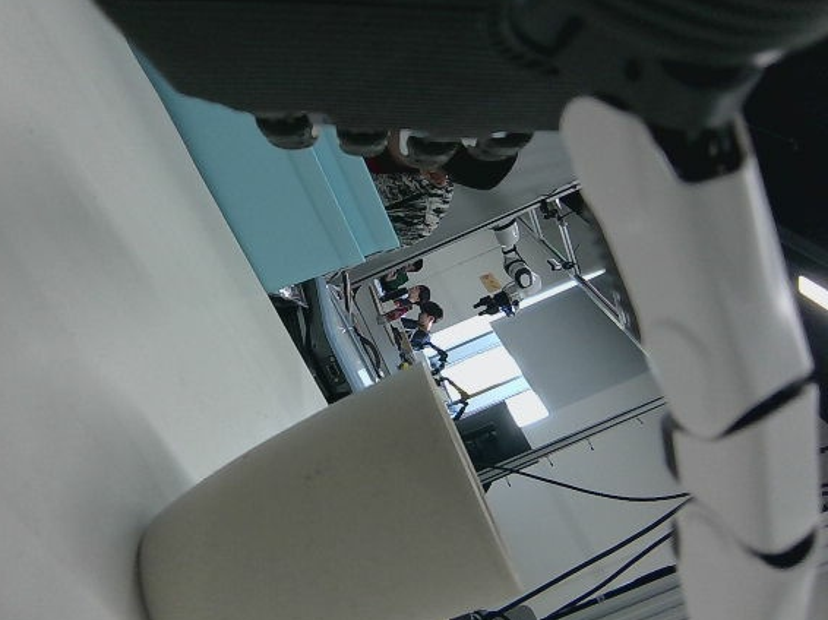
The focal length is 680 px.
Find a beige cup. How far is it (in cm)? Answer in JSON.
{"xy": [348, 534], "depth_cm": 18.6}
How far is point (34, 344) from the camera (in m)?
0.209
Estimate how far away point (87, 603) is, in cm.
18.2
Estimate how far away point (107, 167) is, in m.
0.334
